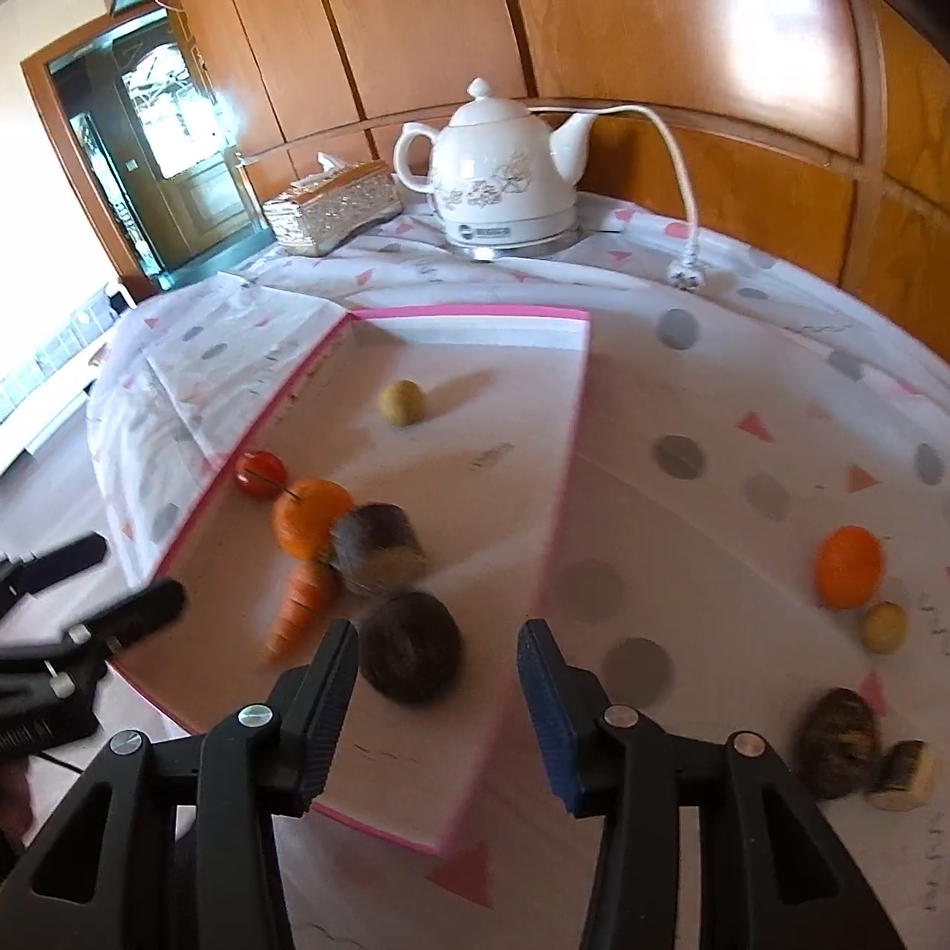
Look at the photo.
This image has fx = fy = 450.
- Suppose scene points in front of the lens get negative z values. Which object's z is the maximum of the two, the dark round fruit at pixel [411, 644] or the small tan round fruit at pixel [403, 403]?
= the dark round fruit
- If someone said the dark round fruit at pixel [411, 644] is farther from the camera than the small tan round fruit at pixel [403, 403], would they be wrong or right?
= wrong
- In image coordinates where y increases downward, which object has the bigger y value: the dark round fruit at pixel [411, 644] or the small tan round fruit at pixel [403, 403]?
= the dark round fruit
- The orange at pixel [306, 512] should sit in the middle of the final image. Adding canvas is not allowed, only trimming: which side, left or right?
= right
